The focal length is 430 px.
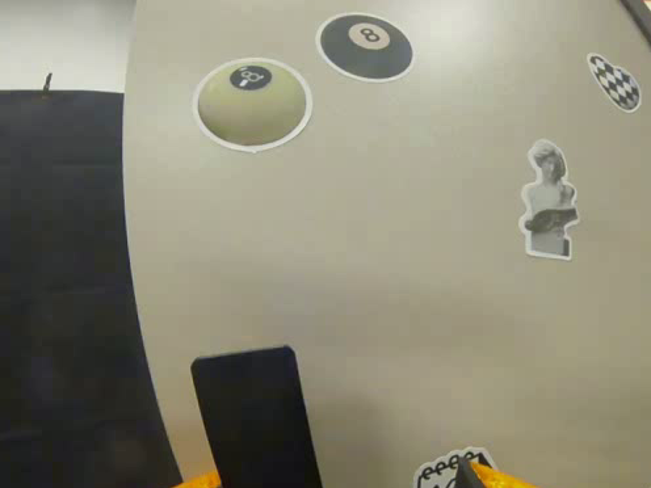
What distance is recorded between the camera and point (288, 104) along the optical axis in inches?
6.09

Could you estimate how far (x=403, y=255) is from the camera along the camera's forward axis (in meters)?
0.15

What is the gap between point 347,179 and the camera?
15.4cm

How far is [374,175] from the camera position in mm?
157

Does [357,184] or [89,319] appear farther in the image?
[89,319]

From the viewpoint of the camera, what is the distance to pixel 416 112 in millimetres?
169

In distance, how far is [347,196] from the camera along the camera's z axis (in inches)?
6.01

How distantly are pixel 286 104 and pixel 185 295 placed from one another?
0.09 m

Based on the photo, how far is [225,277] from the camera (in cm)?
13.5

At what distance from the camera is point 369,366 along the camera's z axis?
142mm

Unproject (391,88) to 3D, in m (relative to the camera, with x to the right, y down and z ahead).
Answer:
(0.026, -0.076, 0.169)

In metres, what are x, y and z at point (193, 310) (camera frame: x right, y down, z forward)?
(-0.042, 0.023, 0.130)

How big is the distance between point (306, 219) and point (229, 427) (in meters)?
0.08

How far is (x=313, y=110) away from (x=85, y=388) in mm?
586

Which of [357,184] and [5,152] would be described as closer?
[357,184]

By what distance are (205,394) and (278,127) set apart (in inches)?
4.16
